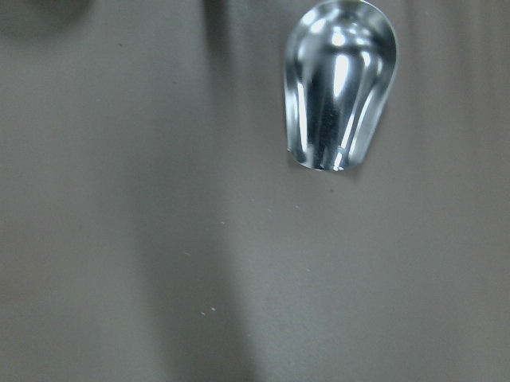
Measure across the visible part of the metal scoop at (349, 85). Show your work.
True size ≈ 9.3 cm
Endpoints: (285, 82), (389, 88)
Size in the image = √((389 − 285)² + (88 − 82)²) = 104 px
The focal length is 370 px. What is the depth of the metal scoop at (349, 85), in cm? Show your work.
Distance = focal length × true size ÷ size in the image = 370 × 9.3 ÷ 104 = 33.1 cm
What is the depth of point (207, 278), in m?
0.369
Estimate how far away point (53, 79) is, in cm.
36.6
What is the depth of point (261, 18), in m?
0.361
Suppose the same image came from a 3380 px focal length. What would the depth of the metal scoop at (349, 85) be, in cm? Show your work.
Distance = focal length × true size ÷ size in the image = 3380 × 9.3 ÷ 104 = 302.3 cm
